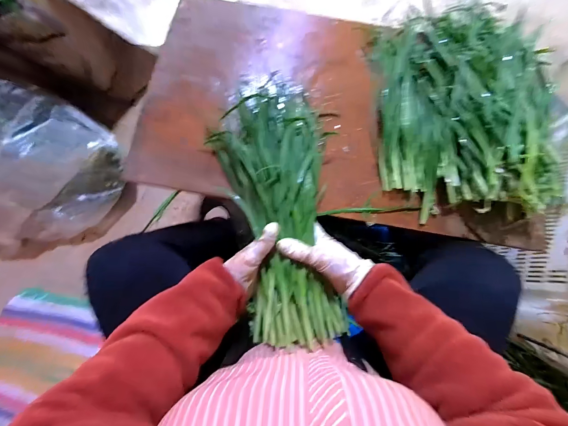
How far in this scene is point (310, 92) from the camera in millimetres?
505

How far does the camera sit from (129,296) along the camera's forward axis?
390 mm

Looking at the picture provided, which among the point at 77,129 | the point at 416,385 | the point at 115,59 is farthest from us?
the point at 115,59

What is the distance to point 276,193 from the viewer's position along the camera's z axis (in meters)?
0.377

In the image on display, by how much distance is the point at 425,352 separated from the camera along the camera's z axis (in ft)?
0.910

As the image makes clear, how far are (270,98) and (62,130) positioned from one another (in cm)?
63.6

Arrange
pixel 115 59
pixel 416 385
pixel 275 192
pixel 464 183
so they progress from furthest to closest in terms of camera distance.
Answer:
pixel 115 59, pixel 464 183, pixel 275 192, pixel 416 385

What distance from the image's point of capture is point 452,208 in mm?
467

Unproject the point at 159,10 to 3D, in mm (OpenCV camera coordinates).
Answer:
(-437, -714, 924)

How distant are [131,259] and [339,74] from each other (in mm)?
494

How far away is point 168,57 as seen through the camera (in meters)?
0.493

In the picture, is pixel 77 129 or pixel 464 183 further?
pixel 77 129

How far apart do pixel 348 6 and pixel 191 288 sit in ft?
3.885

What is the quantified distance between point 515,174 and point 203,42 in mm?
604

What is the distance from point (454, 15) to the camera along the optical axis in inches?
20.88

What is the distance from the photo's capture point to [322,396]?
20.6 cm

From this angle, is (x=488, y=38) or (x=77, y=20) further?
(x=77, y=20)

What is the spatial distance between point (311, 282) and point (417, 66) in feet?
1.485

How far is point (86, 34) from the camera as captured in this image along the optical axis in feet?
2.607

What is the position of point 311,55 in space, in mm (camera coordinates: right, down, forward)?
(56, -326, 542)

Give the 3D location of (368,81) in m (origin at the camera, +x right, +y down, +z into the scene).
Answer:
(0.161, -0.248, 0.497)

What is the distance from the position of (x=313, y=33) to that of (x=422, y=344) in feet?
1.952
